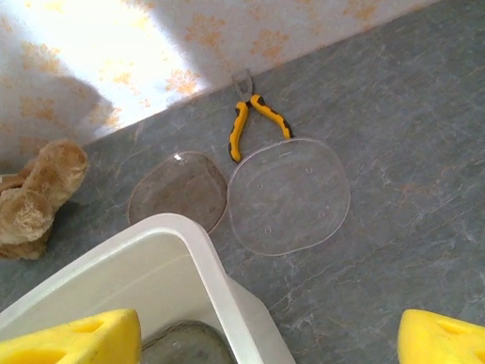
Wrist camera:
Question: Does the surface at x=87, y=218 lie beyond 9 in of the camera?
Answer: yep

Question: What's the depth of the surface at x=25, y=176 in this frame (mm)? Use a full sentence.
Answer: The z-distance from the camera to the surface at x=25, y=176 is 600 mm.

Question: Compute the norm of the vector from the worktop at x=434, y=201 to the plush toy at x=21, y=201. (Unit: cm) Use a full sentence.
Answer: Going straight from the worktop at x=434, y=201 to the plush toy at x=21, y=201 covers 47.2 cm.

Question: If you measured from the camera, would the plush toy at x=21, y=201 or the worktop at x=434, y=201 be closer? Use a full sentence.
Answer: Looking at the plush toy at x=21, y=201 and the worktop at x=434, y=201, what sits nearer the lens is the worktop.

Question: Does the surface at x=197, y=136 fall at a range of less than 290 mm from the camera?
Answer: nope

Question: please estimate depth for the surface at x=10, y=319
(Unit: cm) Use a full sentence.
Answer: From where the picture was taken, the surface at x=10, y=319 is about 29.3 cm away.

